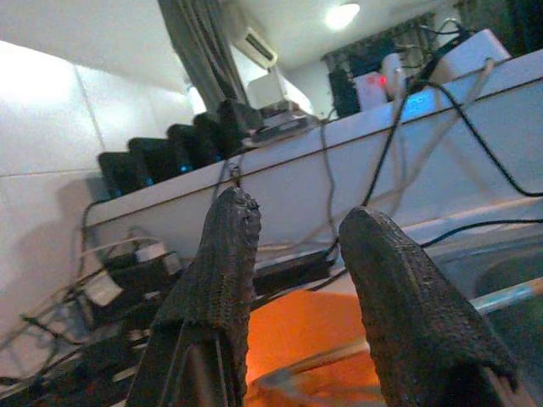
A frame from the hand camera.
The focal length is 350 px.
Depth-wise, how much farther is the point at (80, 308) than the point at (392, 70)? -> about 11.3 cm
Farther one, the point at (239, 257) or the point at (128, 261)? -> the point at (128, 261)
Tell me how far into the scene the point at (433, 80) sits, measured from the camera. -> about 50.7 cm
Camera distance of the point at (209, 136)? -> about 68.6 cm
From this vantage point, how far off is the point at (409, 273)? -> about 6.8 cm
